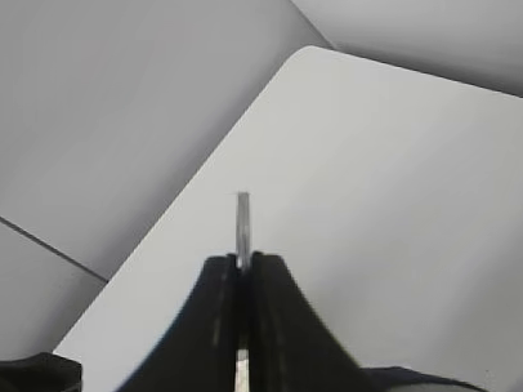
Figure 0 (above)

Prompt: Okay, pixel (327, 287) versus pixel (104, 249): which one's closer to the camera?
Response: Pixel (327, 287) is nearer.

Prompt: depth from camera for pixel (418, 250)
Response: The depth is 429 mm.

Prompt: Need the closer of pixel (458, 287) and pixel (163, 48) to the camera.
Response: Closer: pixel (458, 287)

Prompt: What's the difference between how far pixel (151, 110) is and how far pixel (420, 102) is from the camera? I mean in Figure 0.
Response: Pixel (151, 110) is farther by 184 mm.

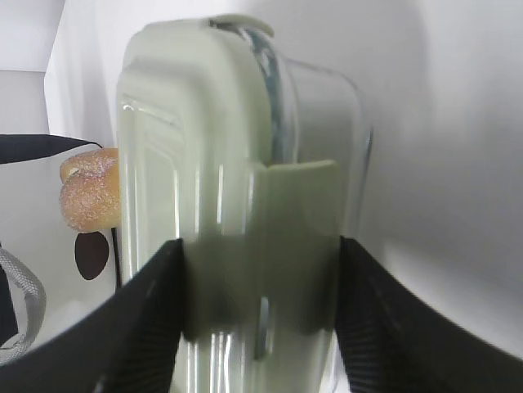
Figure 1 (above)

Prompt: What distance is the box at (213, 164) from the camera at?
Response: Roughly 92 mm from the viewpoint.

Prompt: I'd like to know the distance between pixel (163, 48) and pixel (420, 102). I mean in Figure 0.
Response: approx 297 mm

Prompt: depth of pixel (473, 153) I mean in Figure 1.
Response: 103 mm from the camera.

